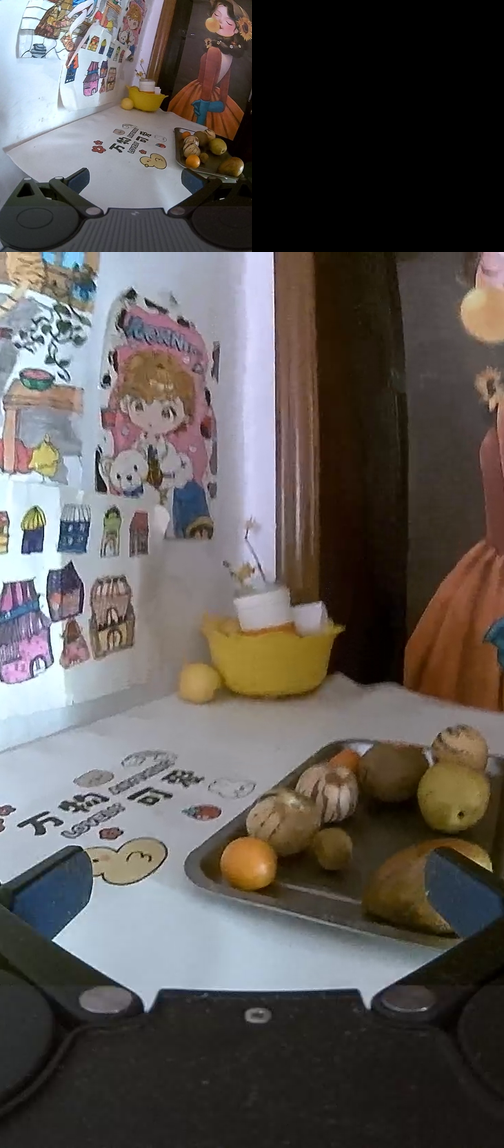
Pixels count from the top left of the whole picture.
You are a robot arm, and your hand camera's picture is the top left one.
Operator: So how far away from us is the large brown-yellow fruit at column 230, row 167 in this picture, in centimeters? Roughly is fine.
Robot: 29 cm
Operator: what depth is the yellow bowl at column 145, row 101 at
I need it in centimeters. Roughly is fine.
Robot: 67 cm
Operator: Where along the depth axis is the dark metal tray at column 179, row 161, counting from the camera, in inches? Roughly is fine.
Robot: 12 in
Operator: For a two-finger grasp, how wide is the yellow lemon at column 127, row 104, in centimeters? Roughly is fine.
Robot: 6 cm
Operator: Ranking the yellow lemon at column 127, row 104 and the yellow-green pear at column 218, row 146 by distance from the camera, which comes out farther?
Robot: the yellow lemon
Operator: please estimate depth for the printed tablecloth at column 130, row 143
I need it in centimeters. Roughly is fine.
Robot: 37 cm
